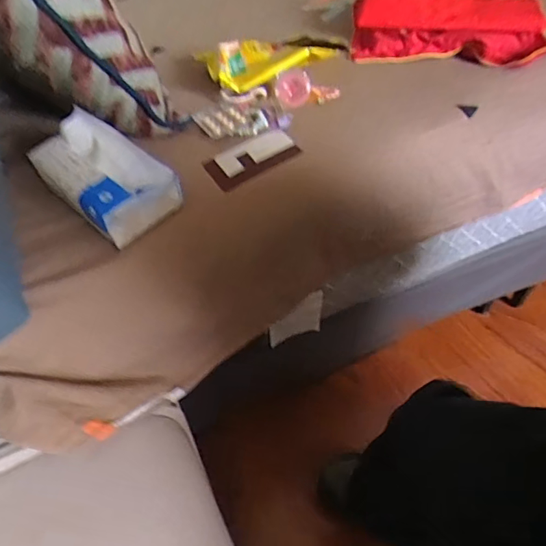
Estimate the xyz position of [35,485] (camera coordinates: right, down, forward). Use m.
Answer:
(-0.203, 0.181, 0.393)

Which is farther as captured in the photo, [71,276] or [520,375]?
[520,375]

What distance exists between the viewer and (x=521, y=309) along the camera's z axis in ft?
3.526

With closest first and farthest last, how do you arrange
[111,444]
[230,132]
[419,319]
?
[111,444]
[230,132]
[419,319]

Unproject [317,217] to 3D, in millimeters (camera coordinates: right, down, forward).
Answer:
(53, -66, 575)

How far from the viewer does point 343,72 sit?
67.1 cm

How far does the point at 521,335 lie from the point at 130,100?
90.6 centimetres

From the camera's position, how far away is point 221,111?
24.27 inches

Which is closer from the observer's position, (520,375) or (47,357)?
(47,357)

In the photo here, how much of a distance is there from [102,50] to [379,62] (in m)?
0.399

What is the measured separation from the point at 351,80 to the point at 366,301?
0.320 metres

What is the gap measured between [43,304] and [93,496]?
0.183 m

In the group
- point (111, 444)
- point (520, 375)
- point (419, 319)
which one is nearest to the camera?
point (111, 444)

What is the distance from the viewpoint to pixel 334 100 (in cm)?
62.8

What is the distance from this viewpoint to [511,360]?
3.235 feet

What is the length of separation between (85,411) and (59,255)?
156 millimetres

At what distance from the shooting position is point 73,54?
482mm

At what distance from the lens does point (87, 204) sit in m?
0.452

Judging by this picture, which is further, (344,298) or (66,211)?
(344,298)

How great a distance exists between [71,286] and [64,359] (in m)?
0.073

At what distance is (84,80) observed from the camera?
1.684ft

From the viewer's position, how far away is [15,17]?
43.3cm

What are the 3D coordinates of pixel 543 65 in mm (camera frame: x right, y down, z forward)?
(363, -279, 672)
